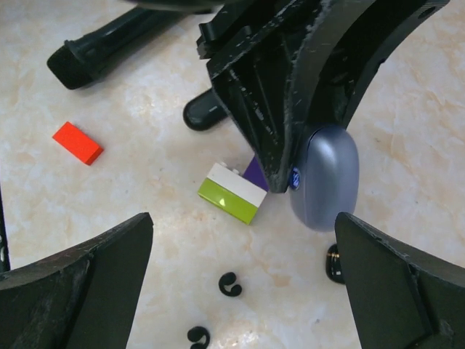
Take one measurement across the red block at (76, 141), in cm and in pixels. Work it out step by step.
True size ≈ 5.3 cm
Endpoints: (59, 128), (96, 157)
Size in the image = √((96 − 59)² + (157 − 128)²) = 47 px
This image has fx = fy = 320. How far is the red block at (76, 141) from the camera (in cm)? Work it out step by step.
Depth = focal length × true size / size in the image = 320 × 5.3 / 47 = 36.1 cm
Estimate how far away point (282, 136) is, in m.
0.169
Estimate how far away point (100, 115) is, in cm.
37.1
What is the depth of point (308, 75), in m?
0.139
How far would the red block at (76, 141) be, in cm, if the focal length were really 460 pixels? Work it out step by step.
Depth = focal length × true size / size in the image = 460 × 5.3 / 47 = 51.9 cm
